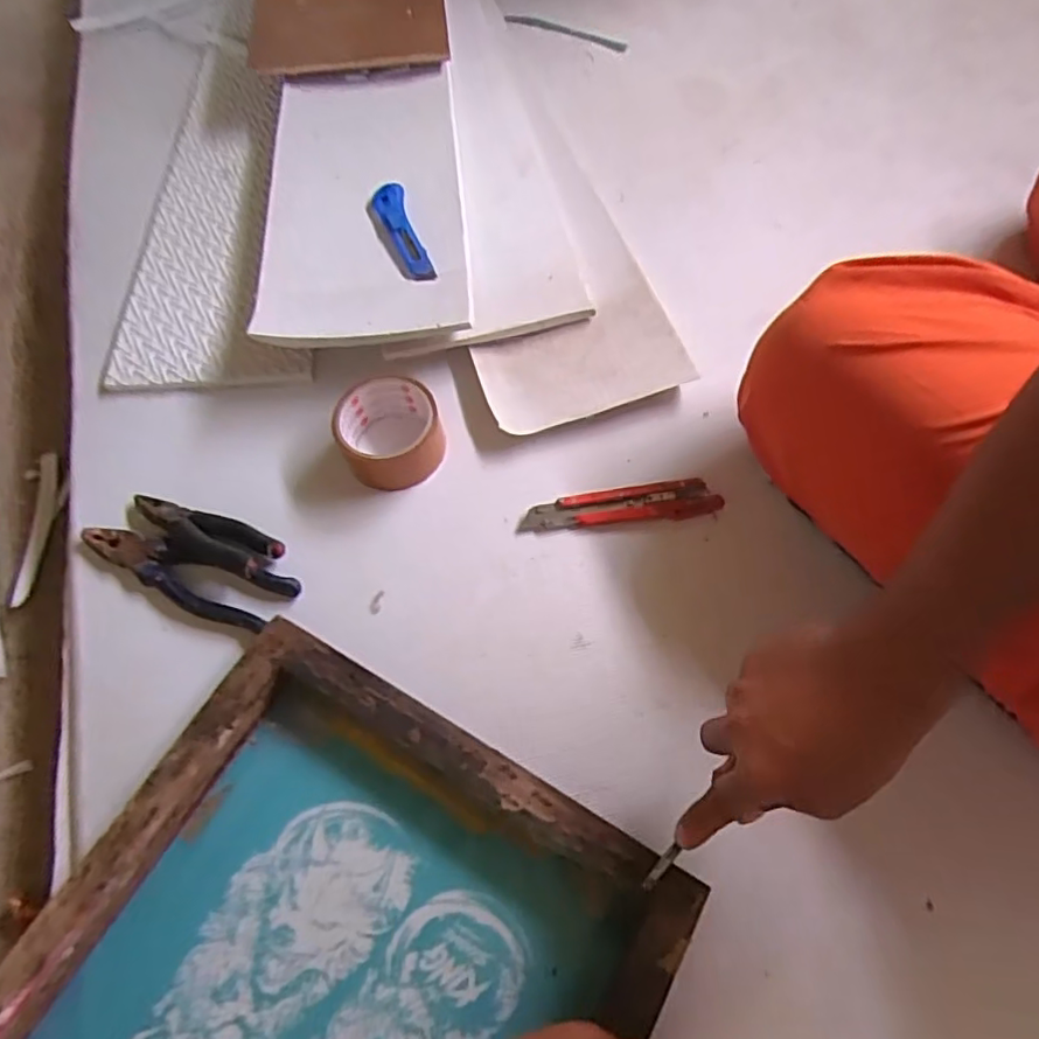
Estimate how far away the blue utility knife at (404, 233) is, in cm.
67.2
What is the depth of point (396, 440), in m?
0.575
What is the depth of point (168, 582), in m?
0.561
